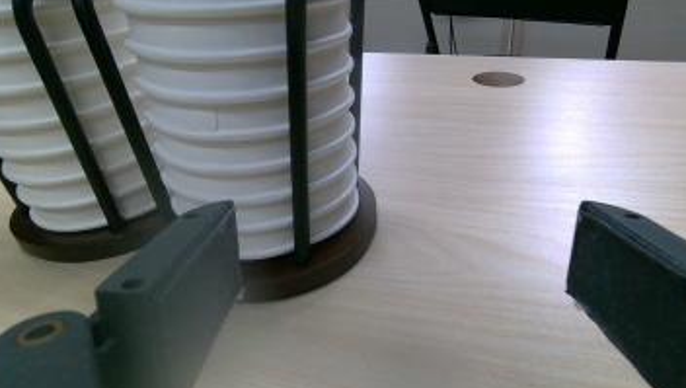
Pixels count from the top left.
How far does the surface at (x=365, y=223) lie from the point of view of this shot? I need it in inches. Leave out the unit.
8.1
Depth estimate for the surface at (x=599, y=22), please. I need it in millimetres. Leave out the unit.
792
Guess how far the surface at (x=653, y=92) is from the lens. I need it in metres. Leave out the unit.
0.347
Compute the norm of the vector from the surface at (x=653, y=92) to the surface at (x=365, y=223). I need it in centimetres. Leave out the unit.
30.9
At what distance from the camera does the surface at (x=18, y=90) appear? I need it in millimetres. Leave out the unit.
178
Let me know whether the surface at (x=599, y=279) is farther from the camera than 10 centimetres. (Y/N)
N
